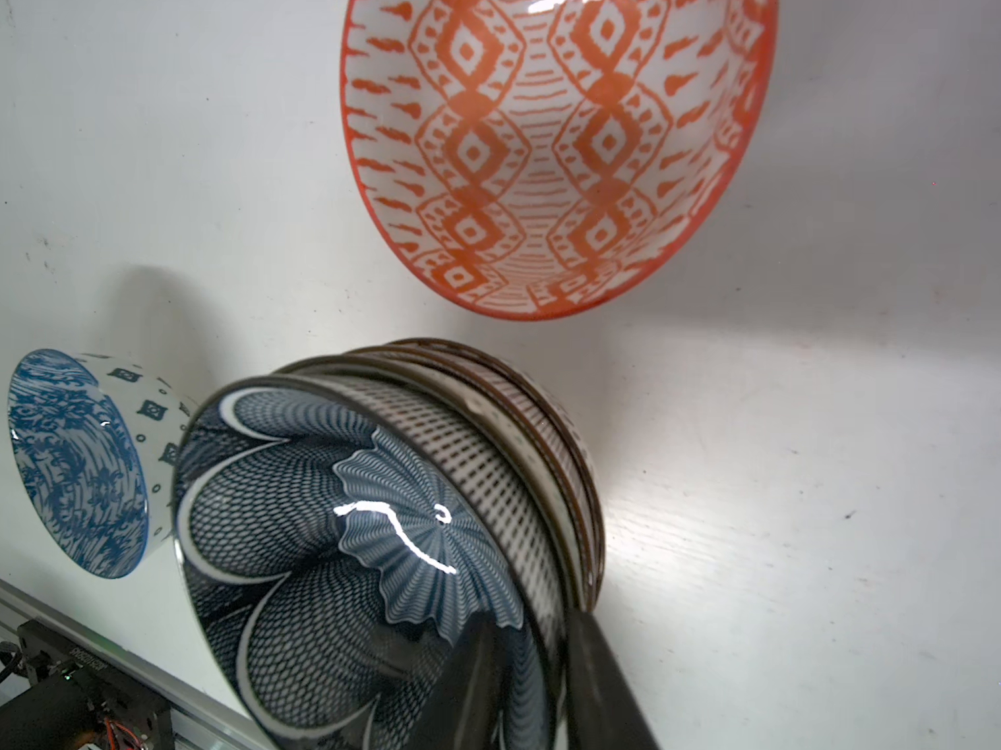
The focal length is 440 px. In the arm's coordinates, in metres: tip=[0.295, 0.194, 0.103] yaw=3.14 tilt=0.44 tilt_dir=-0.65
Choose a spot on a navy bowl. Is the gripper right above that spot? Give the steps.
Navy bowl: pixel (295, 552)
Where the gripper would land: (521, 636)
Offset right in the image ≈ -0.084 m
Offset up in the image ≈ -0.009 m (measured parallel to the ground, though from here the point appears above the landing spot)
Image right, in the arm's axes = (cos(yaw), sin(yaw)) = (cos(3.14), sin(3.14)) = (-1.000, 0.002)
Image up, in the arm's axes = (-sin(yaw), cos(yaw)) = (-0.002, -1.000)
Move = offset right × image right + offset up × image up = -0.084 × (-1.000, 0.002) + (-0.009) × (-0.002, -1.000) = (0.084, 0.009) m
New position = tip + move = (0.295, 0.194) + (0.084, 0.009) = (0.379, 0.203) m
Length of the move = √(0.084² + 0.009²) = 0.084 m
Lined up (within 0.02 m)? 0.084 ≥ 0.02, so no
